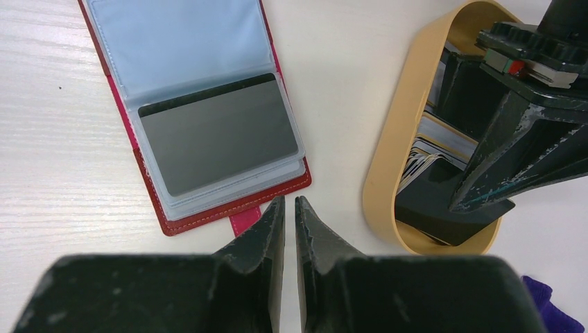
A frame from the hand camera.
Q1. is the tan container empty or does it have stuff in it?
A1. it has stuff in it

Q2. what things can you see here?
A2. a red-edged holder with clear pockets and a dark grey card, a tan container with dark flat items, black gripper parts and a bit of something blue-purple.

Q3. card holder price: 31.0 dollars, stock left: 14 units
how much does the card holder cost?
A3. the card holder costs 31.0 dollars.

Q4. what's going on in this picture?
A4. a black gripper is over a pale table, with another black mechanical arm reaching in from the right near some items on the surface.

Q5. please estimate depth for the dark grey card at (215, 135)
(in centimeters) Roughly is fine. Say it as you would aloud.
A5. eighteen centimetres

